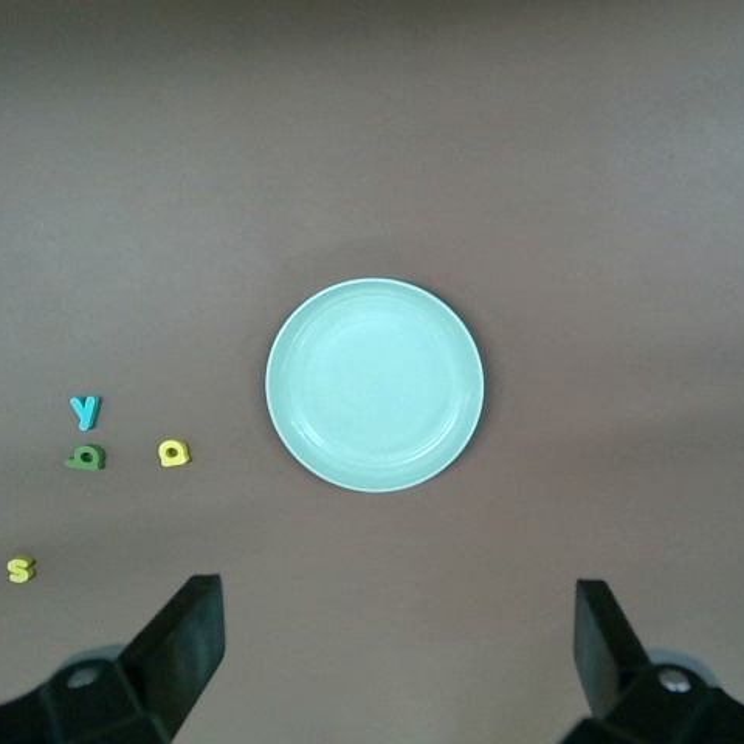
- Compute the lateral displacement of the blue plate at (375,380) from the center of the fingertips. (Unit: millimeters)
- 50 mm left
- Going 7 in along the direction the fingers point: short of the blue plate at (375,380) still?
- yes
